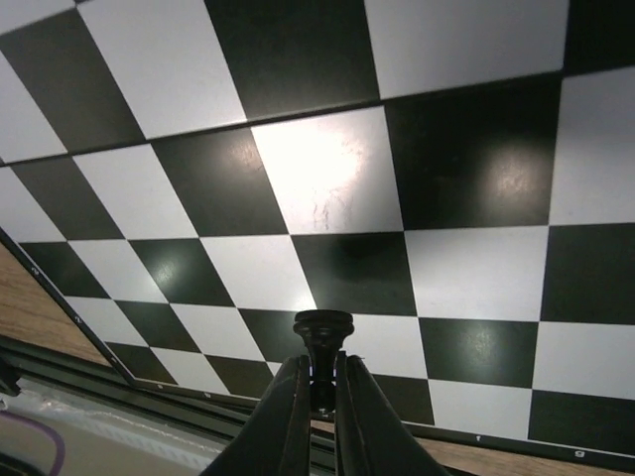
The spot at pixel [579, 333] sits 10 cm from the camera.
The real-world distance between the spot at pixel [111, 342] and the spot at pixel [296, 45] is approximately 18 cm.
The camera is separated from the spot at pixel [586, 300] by 9 cm.
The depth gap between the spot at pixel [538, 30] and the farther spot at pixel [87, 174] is 6 cm.
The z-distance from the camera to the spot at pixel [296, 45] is 8 cm.
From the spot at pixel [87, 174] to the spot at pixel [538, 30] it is 12 cm.
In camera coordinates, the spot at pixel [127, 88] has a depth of 9 cm.
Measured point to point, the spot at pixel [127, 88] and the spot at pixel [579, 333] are 13 cm apart.
